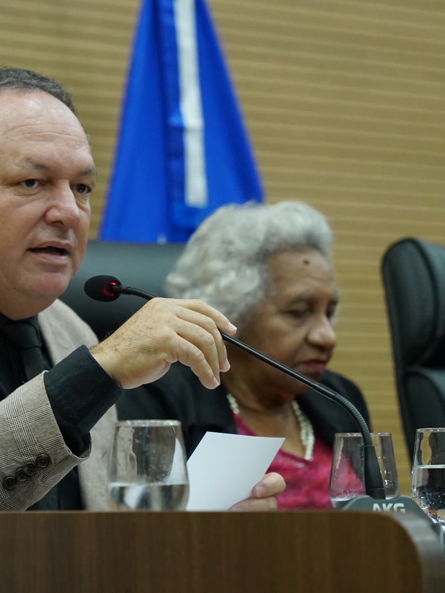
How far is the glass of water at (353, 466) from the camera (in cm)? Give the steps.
Opposite edges: (336, 434), (336, 508)
Real span parallel to the image plane ≈ 8.4 cm
Span in pixels = 508 - 434 = 74 px
Focal length ≈ 3620 px
Distance from the camera = focal length · real span / span in pixels = 3620 · 8.4 / 74 = 410.9 cm
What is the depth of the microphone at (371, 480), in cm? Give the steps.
Opposite edges: (86, 279), (385, 492)
Real span parallel to the image plane ≈ 41.4 cm
Span in pixels = √((385 - 86)² + (492 - 279)²) = 367 px
Distance from the camera = focal length · real span / span in pixels = 3620 · 41.4 / 367 = 408.4 cm
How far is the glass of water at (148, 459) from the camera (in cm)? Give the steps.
Opposite edges: (148, 420), (148, 511)
Real span parallel to the image plane ≈ 9.8 cm
Span in pixels = 511 - 420 = 91 px
Distance from the camera = focal length · real span / span in pixels = 3620 · 9.8 / 91 = 389.8 cm
